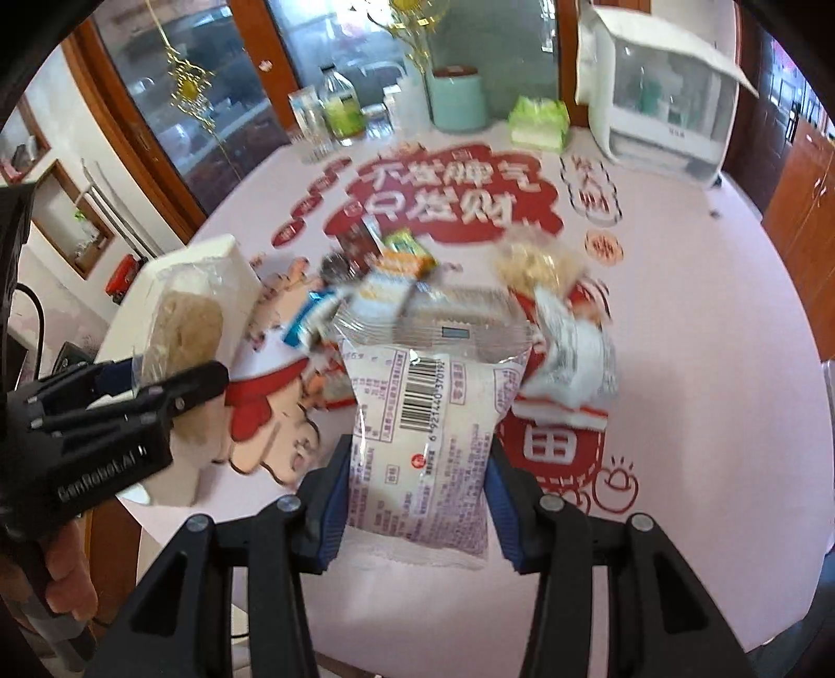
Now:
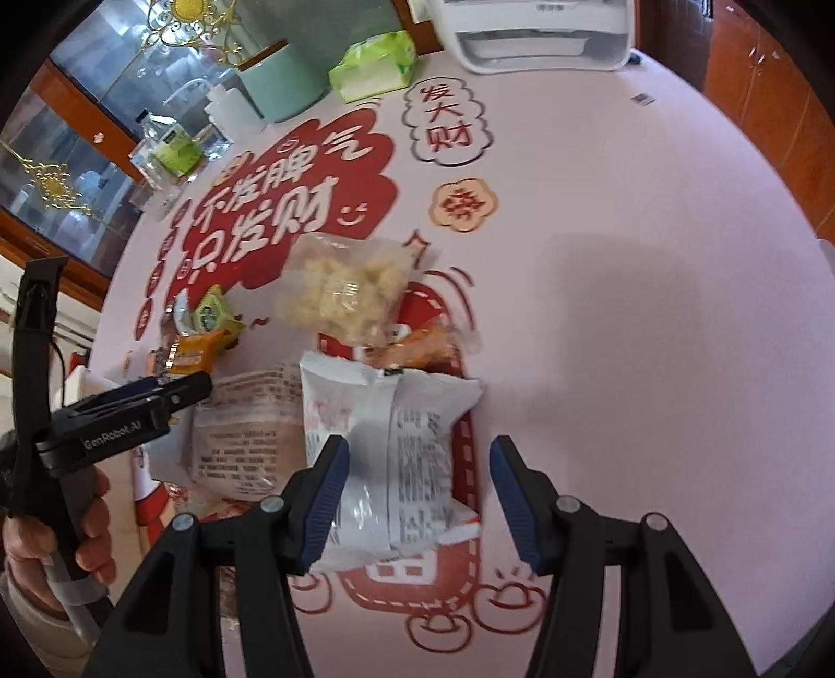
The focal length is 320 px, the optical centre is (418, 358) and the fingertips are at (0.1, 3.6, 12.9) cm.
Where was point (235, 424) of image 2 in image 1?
[465, 313]
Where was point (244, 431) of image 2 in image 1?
[469, 320]
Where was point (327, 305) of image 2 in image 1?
[537, 269]
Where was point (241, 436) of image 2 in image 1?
[465, 323]
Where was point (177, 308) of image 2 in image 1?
[371, 230]
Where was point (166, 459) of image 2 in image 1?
[382, 318]
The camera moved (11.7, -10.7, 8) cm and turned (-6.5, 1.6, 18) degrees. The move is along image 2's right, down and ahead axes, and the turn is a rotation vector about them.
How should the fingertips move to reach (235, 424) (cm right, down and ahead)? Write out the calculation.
Same point in image 1: (465, 313)
Lens distortion: too large to triangulate
Estimated depth: about 15.6 cm
Right of the camera: about -10.3 cm
Down from the camera: about 3.7 cm
Offset = (right, down, depth) - fingertips = (-10.3, 3.7, 15.6) - (0.1, 3.6, 12.9) = (-10.4, 0.1, 2.7) cm
Would the fingertips close on that exact spot? no
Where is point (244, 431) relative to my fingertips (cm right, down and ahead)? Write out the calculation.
Same point in image 1: (469, 320)
Lens distortion: too large to triangulate
Estimated depth: about 15.2 cm
Right of the camera: about -9.5 cm
Down from the camera: about 4.0 cm
Offset = (right, down, depth) - fingertips = (-9.5, 4.0, 15.2) - (0.1, 3.6, 12.9) = (-9.6, 0.4, 2.3) cm
Would the fingertips close on that exact spot? no
